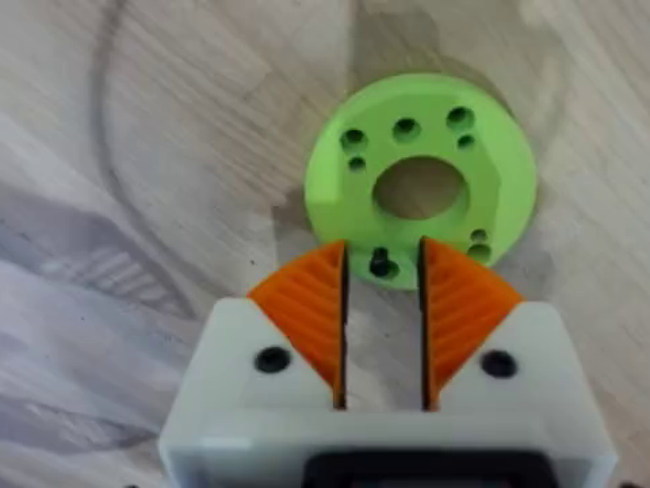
What distance separates the point at 501,212 from the point at 329,122, in centimetres? No need to be exact. Spell it out. Answer: Seven centimetres.
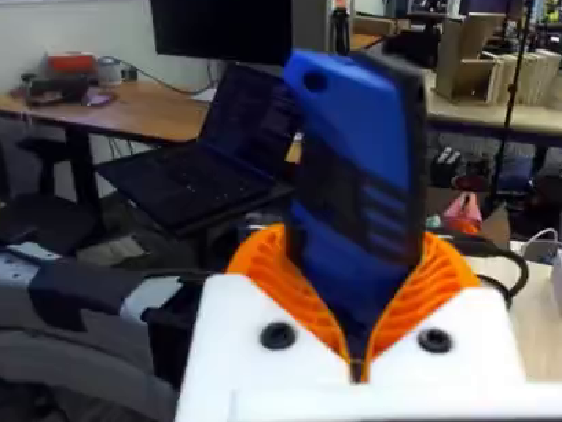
What distance separates the point at 495,58 from the point at 502,234, in centimetres? No need to be exact. Spell it out. Answer: One hundred thirty-five centimetres.
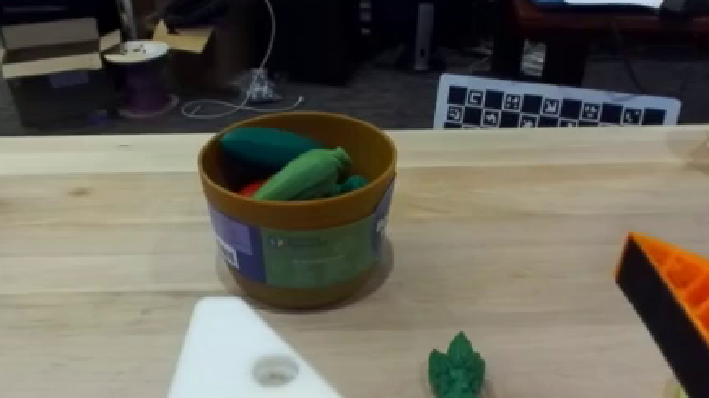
What distance separates the point at 534,395 from the point at 547,93, in centimetres? No need to be exact. Spell it out. Answer: One hundred forty-two centimetres.
